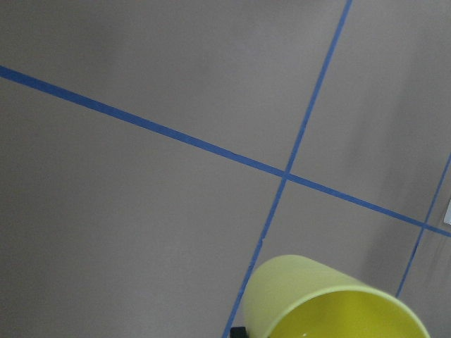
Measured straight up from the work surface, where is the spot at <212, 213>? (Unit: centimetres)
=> It's 0 cm up.
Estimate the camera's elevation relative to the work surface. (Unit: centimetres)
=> The camera is at 38 cm.
